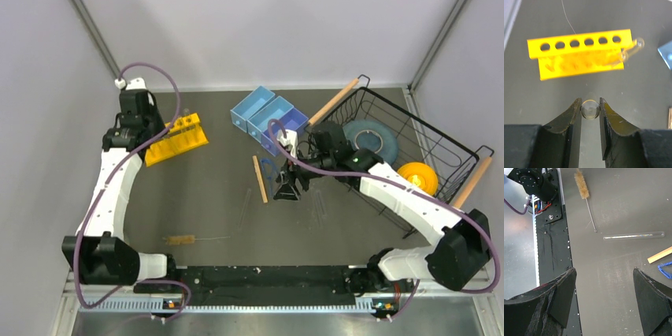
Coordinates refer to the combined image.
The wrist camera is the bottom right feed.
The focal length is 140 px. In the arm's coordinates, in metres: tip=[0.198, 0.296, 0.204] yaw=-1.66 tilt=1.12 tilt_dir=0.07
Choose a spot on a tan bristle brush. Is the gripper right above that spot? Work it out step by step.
Tan bristle brush: pixel (582, 187)
Spot straight below the gripper: (629, 278)
Offset right in the picture ≈ -0.127 m
Offset up in the picture ≈ 0.264 m
Picture right, in the arm's axes = (cos(yaw), sin(yaw)) = (cos(-1.66), sin(-1.66)) = (-0.089, -0.996)
Picture up, in the arm's axes = (-sin(yaw), cos(yaw)) = (0.996, -0.089)
Move = offset right × picture right + offset up × picture up = -0.127 × (-0.089, -0.996) + 0.264 × (0.996, -0.089) = (0.274, 0.103) m
New position = tip + move = (0.198, 0.296) + (0.274, 0.103) = (0.472, 0.399) m
Distance to move = √(0.274² + 0.103²) = 0.293 m
Lined up (within 0.02 m)? 0.293 ≥ 0.02, so no
